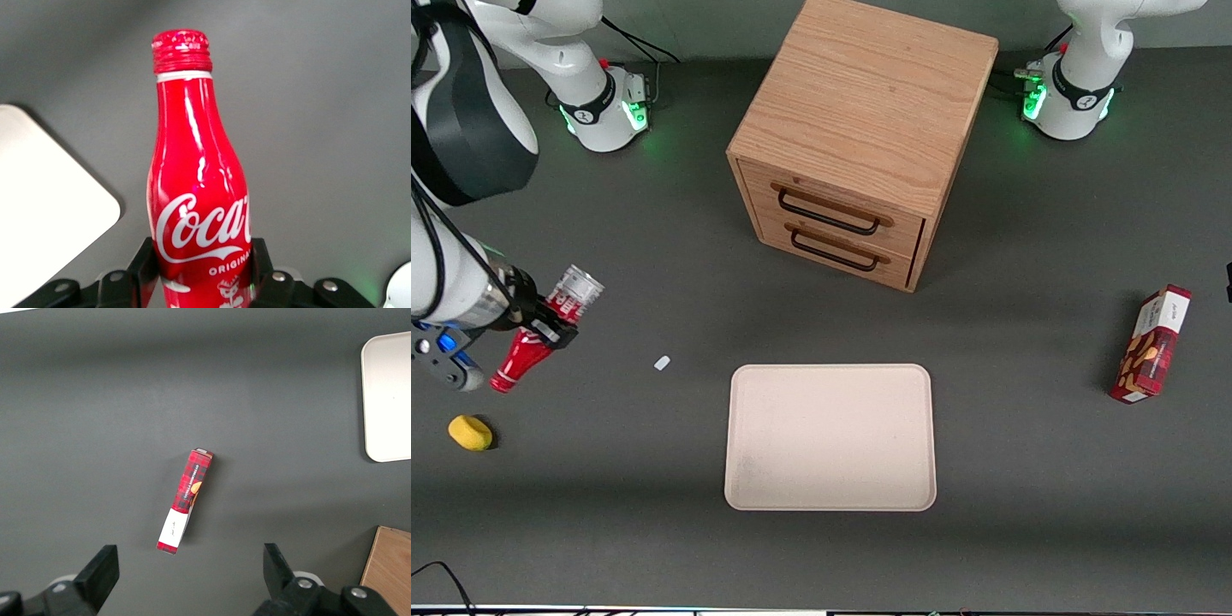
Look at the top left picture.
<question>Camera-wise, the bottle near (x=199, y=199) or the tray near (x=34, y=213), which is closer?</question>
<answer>The nearer one is the bottle.</answer>
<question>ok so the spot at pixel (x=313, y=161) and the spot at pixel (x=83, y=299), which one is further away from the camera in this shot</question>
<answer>It's the spot at pixel (x=313, y=161).</answer>
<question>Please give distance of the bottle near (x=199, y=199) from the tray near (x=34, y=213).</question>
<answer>roughly 48.9 centimeters</answer>
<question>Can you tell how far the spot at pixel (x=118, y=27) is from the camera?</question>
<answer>Estimated at 44.9 centimeters.</answer>
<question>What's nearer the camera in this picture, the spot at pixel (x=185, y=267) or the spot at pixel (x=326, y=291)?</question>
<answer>The spot at pixel (x=326, y=291) is nearer the lens.</answer>
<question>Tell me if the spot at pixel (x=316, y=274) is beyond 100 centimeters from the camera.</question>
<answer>no</answer>
